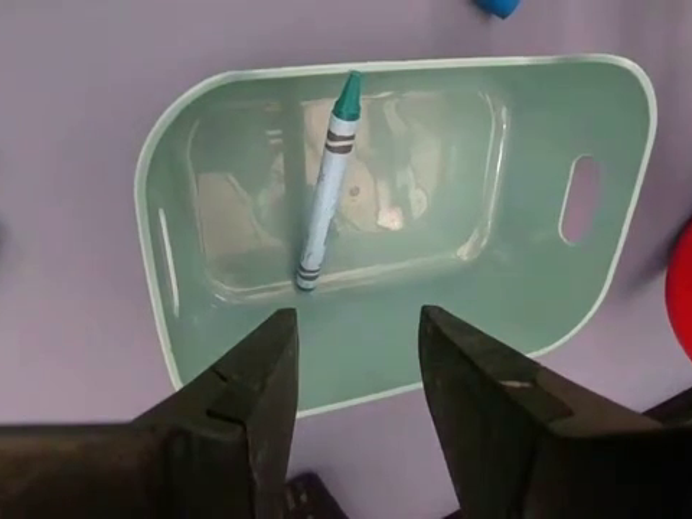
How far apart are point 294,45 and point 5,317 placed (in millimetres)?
141

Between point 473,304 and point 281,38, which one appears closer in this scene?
point 281,38

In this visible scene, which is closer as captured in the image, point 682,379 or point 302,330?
point 302,330

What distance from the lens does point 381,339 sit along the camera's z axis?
0.182m

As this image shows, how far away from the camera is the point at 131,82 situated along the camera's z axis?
144 millimetres

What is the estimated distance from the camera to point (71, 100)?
14.0cm

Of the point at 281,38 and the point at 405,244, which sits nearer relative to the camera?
the point at 281,38

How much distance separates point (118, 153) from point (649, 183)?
25.2 centimetres

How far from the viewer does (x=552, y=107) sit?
0.566ft

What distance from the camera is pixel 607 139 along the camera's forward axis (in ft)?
0.529

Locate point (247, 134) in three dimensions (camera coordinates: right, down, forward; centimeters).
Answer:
(-3.5, -4.4, 16.3)

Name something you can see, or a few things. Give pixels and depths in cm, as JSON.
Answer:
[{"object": "teal tray", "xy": [532, 302], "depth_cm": 19.3}]

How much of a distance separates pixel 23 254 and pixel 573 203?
19.9 cm

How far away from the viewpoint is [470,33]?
180 mm

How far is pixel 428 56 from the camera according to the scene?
0.177 metres

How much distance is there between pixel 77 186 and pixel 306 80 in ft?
0.279

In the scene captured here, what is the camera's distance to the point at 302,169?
0.175m

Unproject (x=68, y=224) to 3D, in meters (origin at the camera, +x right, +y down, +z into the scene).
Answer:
(-0.095, -0.012, 0.154)
